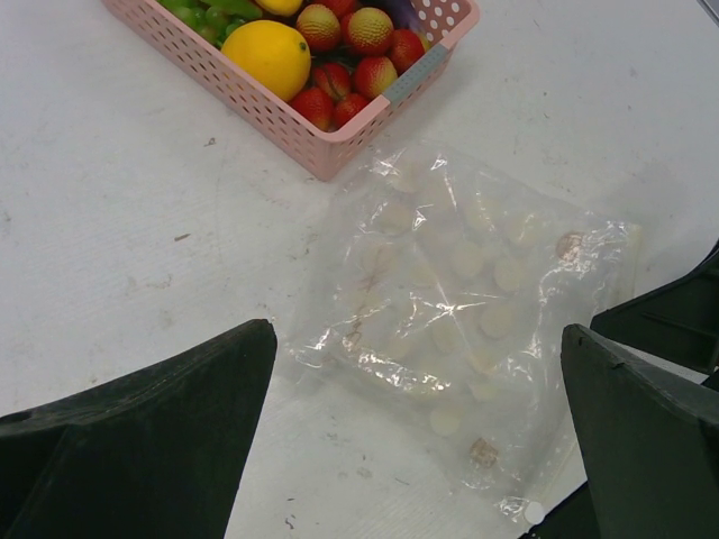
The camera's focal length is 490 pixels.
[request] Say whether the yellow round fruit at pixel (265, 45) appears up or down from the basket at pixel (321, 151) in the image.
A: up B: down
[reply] A
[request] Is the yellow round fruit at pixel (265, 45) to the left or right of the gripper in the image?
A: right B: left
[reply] B
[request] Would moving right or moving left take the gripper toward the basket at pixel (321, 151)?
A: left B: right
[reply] A
